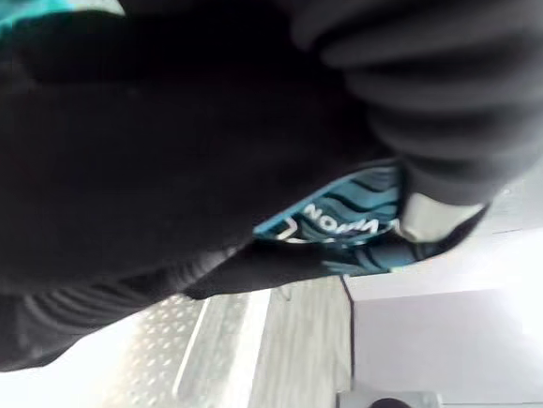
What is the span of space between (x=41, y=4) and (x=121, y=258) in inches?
3.82

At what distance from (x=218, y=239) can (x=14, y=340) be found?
0.201 feet

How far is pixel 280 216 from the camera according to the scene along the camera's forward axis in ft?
0.230

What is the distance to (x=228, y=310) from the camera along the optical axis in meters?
0.276

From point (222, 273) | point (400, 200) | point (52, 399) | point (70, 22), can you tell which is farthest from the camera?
point (52, 399)

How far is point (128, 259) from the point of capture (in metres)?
0.065

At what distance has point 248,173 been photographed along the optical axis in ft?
0.200

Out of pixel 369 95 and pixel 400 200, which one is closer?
pixel 369 95

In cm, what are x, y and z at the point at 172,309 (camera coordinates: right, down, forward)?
(-9.4, 10.1, 27.8)

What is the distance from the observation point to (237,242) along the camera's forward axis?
0.237 feet

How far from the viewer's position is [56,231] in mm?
55

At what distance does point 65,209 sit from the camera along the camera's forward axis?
0.054 meters

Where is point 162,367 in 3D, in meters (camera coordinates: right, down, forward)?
(-0.090, 0.136, 0.243)

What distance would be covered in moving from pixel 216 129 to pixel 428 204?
55mm

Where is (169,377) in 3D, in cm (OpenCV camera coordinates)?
(-8.3, 14.2, 23.7)

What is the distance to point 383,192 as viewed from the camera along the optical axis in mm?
72

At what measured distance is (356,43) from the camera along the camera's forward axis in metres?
0.048

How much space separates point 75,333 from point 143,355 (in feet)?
0.601

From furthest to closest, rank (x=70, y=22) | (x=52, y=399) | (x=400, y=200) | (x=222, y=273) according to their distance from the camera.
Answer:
(x=52, y=399), (x=222, y=273), (x=400, y=200), (x=70, y=22)

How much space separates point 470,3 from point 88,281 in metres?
0.086

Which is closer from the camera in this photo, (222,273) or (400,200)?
(400,200)

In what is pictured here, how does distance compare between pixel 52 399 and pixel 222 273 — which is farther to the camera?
pixel 52 399

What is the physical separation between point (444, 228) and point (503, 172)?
0.022m
